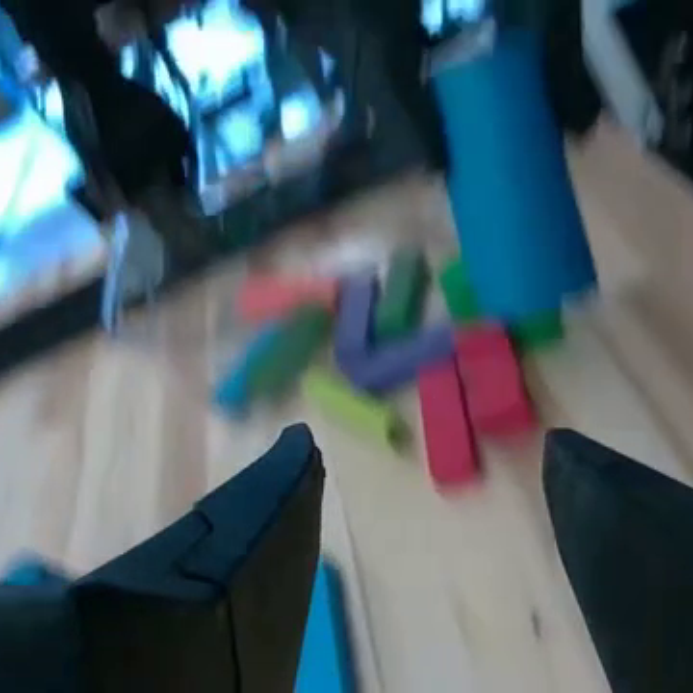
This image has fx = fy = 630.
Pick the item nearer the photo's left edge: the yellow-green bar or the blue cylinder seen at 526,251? The yellow-green bar.
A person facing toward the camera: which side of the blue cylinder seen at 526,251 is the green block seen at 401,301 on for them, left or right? Right.
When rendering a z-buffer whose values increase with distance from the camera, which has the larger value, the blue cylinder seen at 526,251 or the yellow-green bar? The yellow-green bar.
